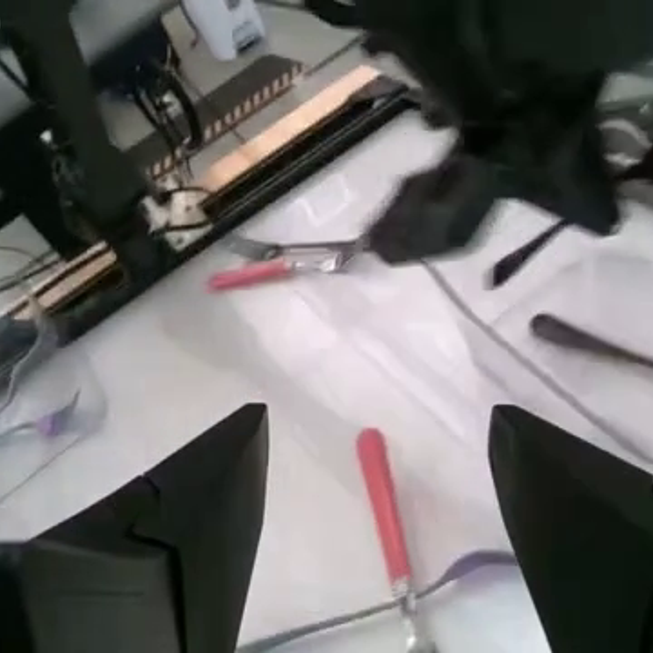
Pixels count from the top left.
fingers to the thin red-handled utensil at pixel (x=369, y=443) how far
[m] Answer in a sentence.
The straight-line distance between the gripper tips and the thin red-handled utensil at pixel (x=369, y=443) is 0.310 metres.
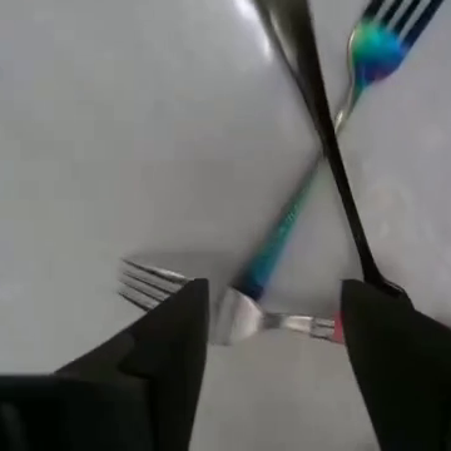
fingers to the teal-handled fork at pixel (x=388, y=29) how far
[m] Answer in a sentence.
The straight-line distance between the gripper tips and the teal-handled fork at pixel (x=388, y=29) is 0.117 metres.
